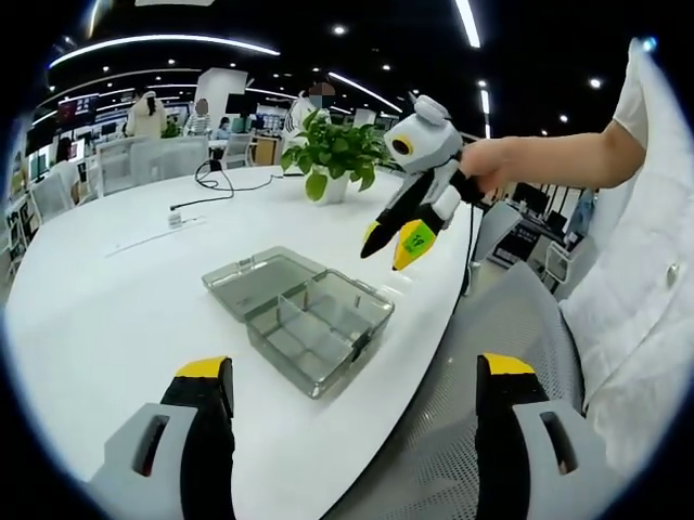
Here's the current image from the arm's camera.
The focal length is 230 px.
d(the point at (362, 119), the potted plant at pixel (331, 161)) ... 5.445 metres.
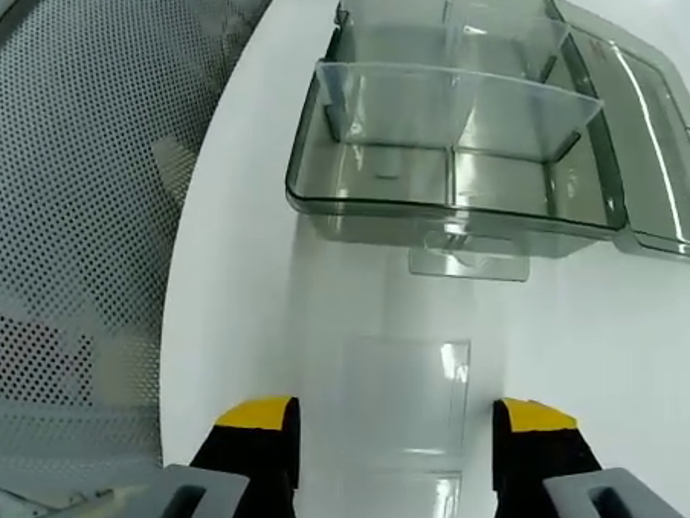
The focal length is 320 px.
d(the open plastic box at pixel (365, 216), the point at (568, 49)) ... 0.140 metres.
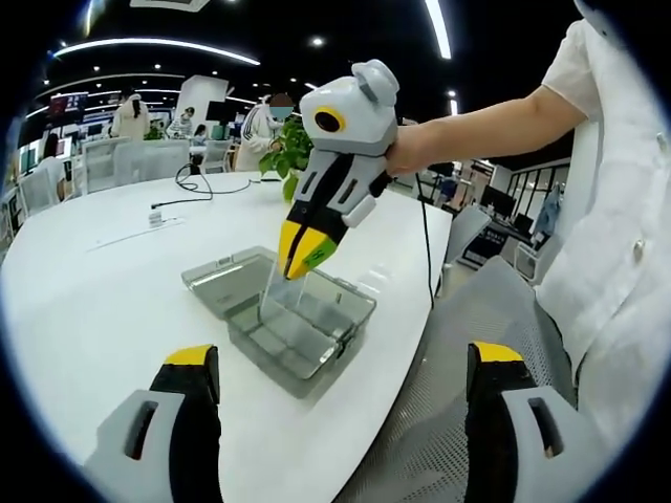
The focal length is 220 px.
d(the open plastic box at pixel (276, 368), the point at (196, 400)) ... 0.140 metres.
